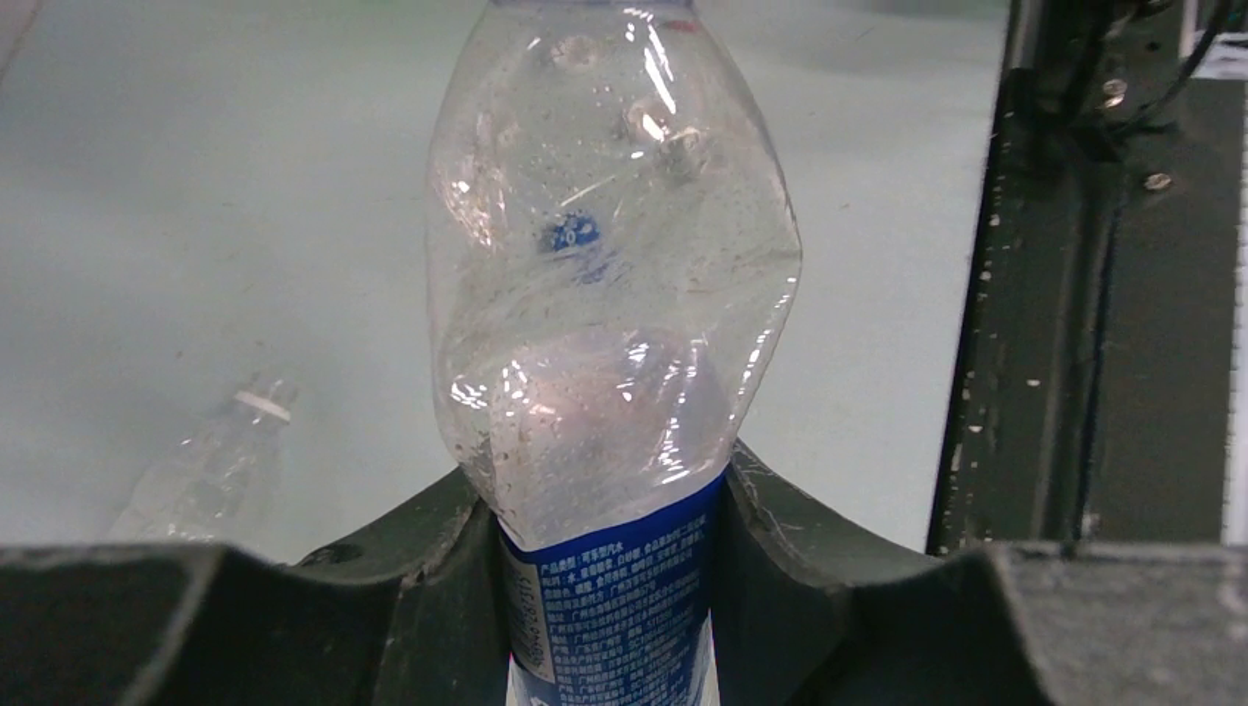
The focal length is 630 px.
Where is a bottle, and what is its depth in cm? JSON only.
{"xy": [200, 499], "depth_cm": 34.1}
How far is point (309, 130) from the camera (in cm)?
43.0
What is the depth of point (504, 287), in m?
0.098
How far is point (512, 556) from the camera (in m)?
0.099
